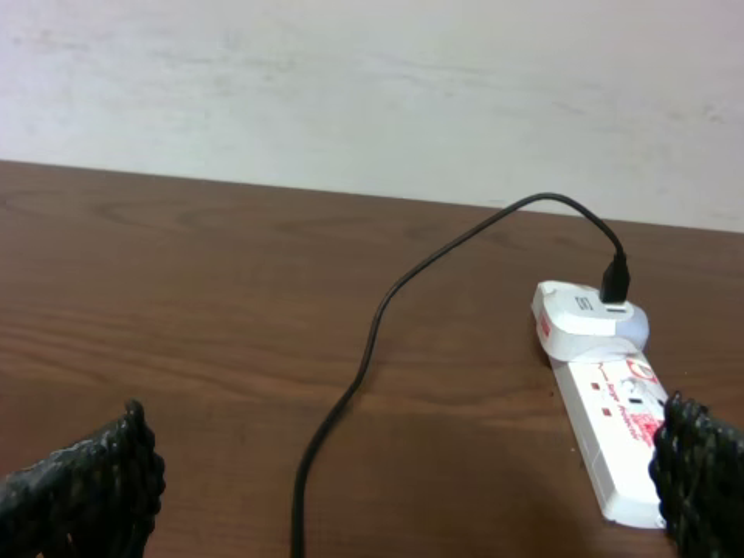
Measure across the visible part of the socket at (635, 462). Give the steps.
True span ≈ 10.3 cm
Edge pixels: (602, 363), (657, 527)
Apparent span = √((657 - 602)² + (527 - 363)²) = 173 px
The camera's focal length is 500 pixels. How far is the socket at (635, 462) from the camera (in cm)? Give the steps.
Distance from the camera = focal length · true span / apparent span = 500 · 10.3 / 173 = 29.8 cm
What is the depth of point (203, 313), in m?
0.393
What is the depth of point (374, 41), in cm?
52.7
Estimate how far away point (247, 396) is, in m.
0.323
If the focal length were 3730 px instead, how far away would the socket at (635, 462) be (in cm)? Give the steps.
Distance from the camera = focal length · true span / apparent span = 3730 · 10.3 / 173 = 222.1 cm
